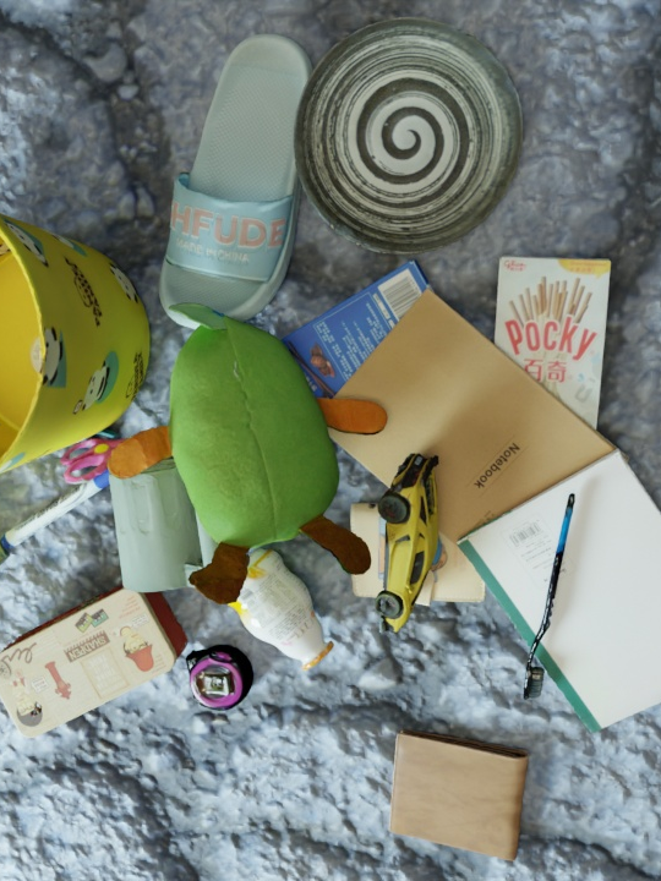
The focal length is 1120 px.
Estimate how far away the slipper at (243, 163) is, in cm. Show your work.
Edges: (264, 35), (223, 314)
Physical size parallel to the image plane ≈ 23.0 cm
Size in the image = √((264 - 223)² + (314 - 35)²) = 282 px
Distance = focal length · physical size / size in the image = 1120 · 23.0 / 282 = 91.3 cm
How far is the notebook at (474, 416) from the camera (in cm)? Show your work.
Edges: (418, 296), (606, 456)
Physical size parallel to the image plane ≈ 19.9 cm
Size in the image = √((606 - 418)² + (456 - 296)²) = 247 px
Distance = focal length · physical size / size in the image = 1120 · 19.9 / 247 = 90.2 cm
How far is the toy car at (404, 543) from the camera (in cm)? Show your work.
Edges: (408, 455), (406, 622)
Physical size parallel to the image plane ≈ 13.4 cm
Size in the image = √((408 - 406)² + (622 - 455)²) = 167 px
Distance = focal length · physical size / size in the image = 1120 · 13.4 / 167 = 89.9 cm
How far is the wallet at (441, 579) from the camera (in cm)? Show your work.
Edges: (350, 579), (484, 597)
Physical size parallel to the image plane ≈ 11.5 cm
Size in the image = √((484 - 350)² + (597 - 579)²) = 135 px
Distance = focal length · physical size / size in the image = 1120 · 11.5 / 135 = 95.4 cm
